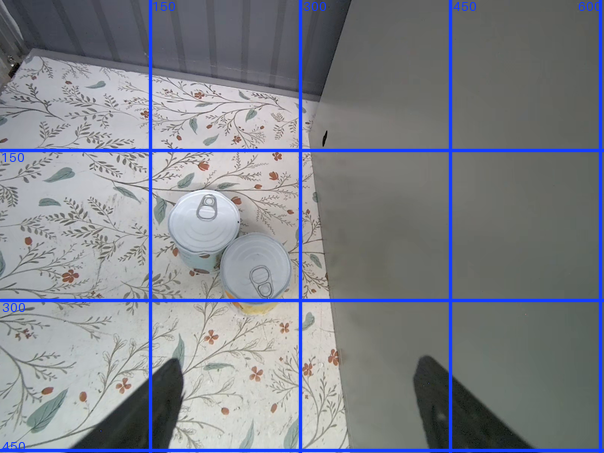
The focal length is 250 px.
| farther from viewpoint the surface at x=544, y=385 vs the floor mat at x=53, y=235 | the floor mat at x=53, y=235 |
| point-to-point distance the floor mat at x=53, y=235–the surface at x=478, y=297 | 41.2 centimetres |
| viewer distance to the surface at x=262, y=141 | 43.0 centimetres |
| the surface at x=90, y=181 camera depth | 32.9 centimetres |
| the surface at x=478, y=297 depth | 13.3 centimetres |
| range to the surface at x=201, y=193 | 29.1 centimetres |
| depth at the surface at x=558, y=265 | 10.0 centimetres |
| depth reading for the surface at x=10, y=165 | 31.4 centimetres |
